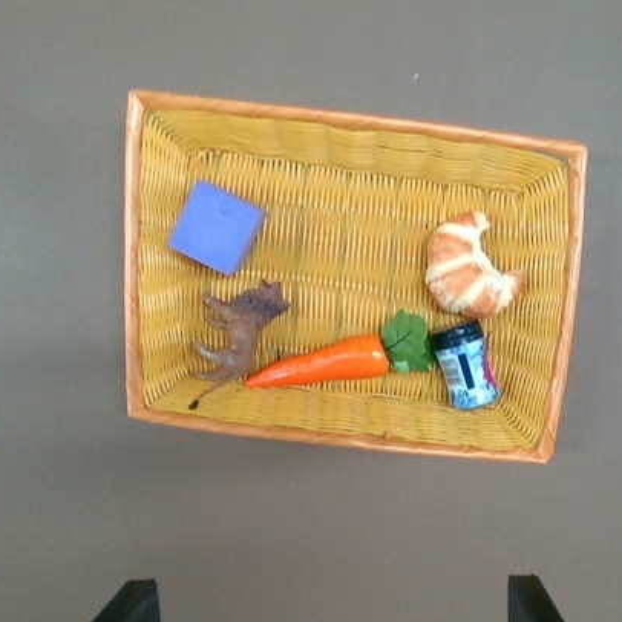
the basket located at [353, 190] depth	57cm
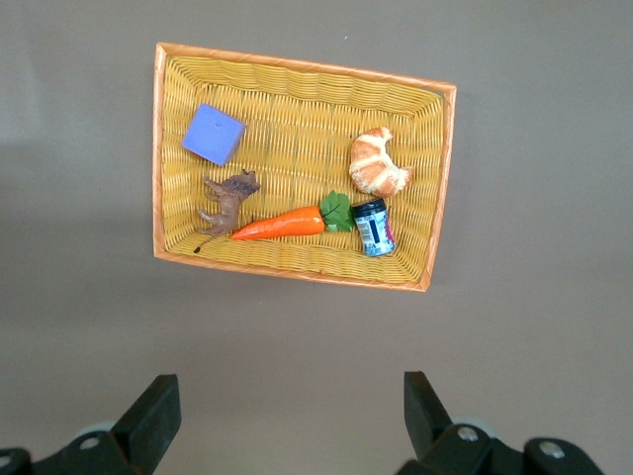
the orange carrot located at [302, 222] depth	55cm
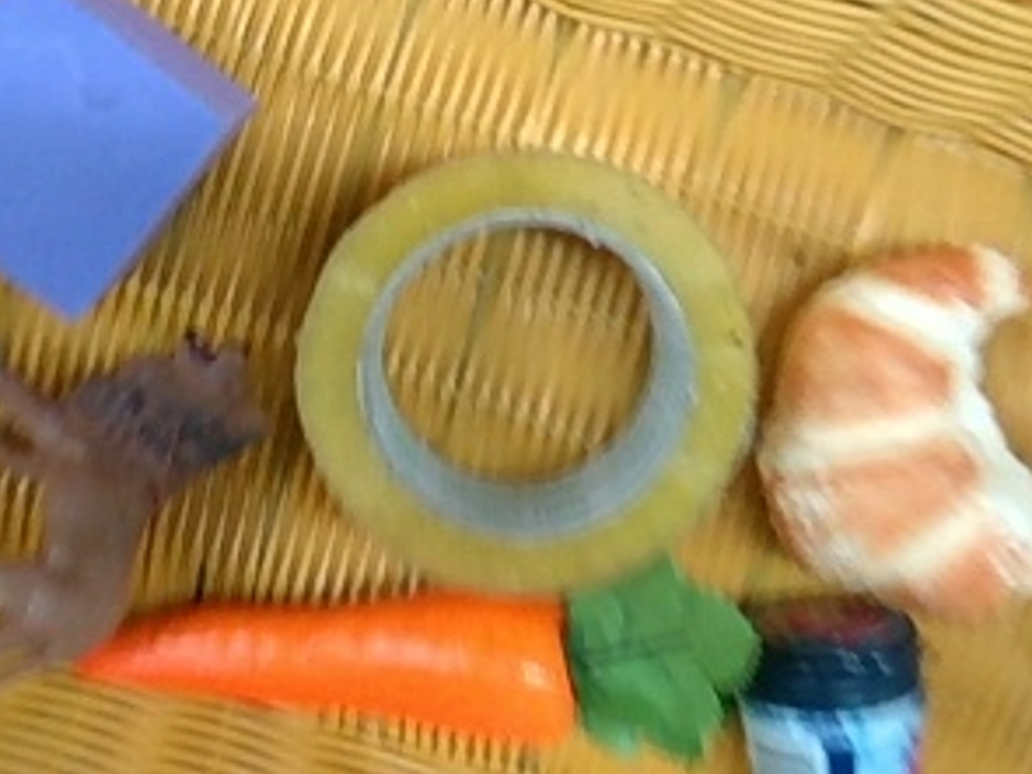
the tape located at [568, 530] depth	34cm
